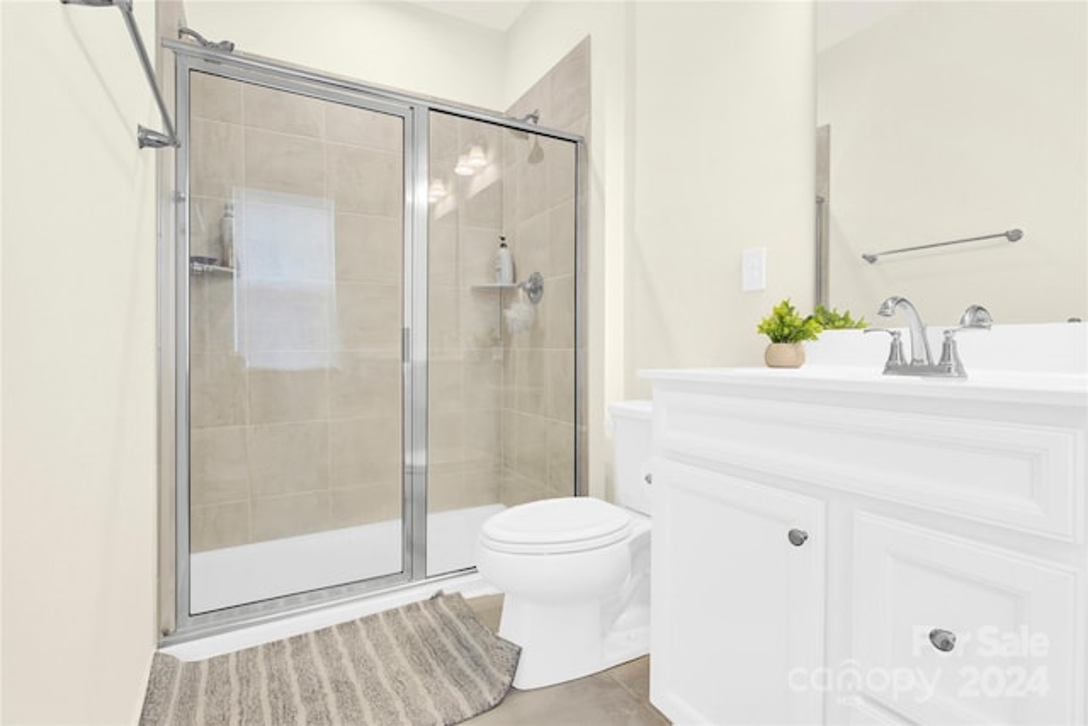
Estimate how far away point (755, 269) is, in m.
1.715
